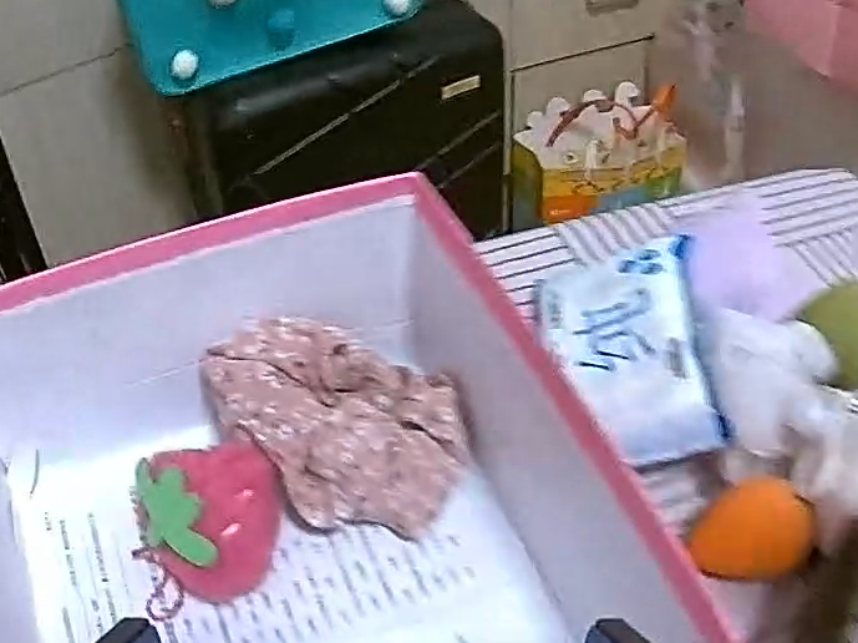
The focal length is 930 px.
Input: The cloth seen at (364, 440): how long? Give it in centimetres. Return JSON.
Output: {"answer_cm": 10.7}
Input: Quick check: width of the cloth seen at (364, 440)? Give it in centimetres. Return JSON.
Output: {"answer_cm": 6.8}
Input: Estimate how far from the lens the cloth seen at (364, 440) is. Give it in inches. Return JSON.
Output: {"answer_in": 13.5}
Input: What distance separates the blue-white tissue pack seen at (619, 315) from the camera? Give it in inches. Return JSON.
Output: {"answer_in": 15.8}
